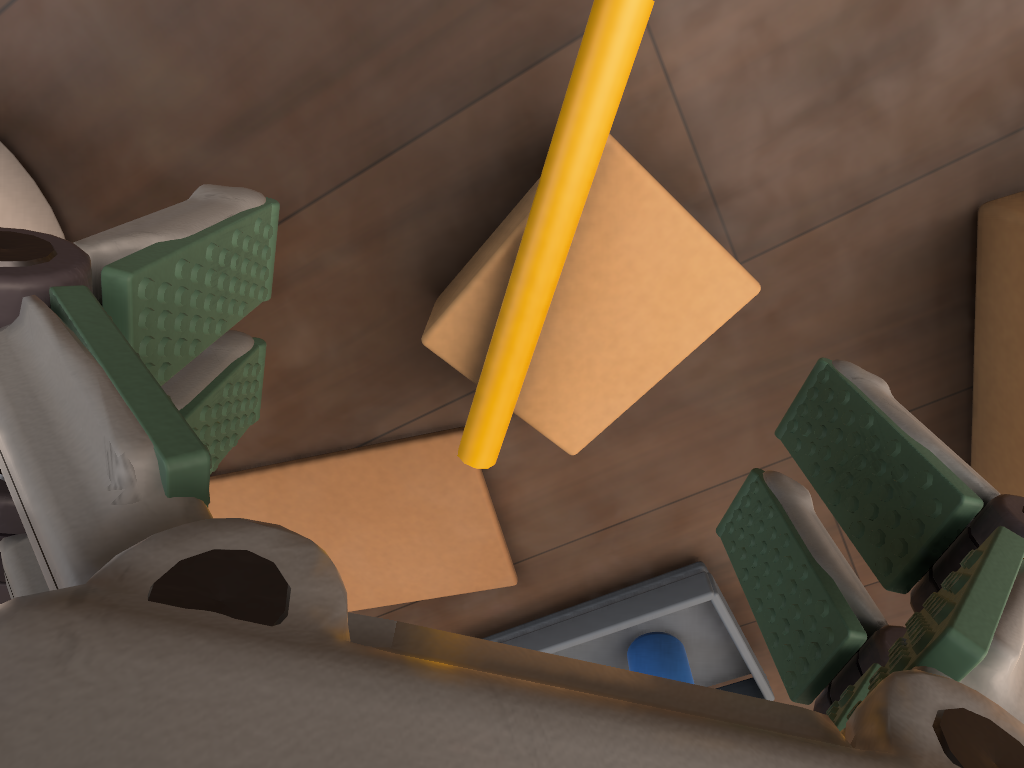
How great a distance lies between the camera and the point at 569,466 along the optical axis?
13.25 inches

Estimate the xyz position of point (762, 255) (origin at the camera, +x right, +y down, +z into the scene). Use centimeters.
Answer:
(11.7, -6.0, 27.6)

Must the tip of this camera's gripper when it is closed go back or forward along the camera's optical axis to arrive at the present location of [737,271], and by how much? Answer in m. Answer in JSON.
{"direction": "forward", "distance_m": 0.100}

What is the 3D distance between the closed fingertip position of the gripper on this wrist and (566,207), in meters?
0.097

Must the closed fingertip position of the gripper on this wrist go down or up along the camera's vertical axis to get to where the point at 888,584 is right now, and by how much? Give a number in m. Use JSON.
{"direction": "down", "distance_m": 0.031}

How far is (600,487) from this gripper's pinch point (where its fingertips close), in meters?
0.227

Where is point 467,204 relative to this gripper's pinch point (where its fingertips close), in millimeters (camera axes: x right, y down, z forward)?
(-24, -82, 139)

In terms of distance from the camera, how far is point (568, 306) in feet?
0.780

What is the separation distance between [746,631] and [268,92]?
0.418 metres

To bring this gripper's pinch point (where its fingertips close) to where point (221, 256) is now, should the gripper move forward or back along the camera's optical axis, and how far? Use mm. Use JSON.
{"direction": "back", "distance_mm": 36}

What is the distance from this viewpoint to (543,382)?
0.255m

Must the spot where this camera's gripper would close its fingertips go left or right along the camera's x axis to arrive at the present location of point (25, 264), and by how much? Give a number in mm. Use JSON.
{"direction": "left", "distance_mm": 56}

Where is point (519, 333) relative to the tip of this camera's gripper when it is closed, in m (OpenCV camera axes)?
(-0.001, -0.020, 0.095)

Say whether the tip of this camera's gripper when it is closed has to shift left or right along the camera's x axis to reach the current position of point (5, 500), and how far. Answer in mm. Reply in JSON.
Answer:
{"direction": "left", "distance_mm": 67}

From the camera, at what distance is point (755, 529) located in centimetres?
13.0

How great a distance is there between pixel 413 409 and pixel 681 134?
188 millimetres

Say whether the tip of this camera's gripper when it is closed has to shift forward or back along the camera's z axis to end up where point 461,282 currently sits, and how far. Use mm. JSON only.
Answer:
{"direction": "forward", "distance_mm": 124}

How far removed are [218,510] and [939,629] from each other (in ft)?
1.194

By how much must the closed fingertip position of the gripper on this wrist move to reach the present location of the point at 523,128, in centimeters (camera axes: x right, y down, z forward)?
(0.1, -11.0, 12.3)

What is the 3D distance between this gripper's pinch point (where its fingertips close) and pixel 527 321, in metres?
0.097
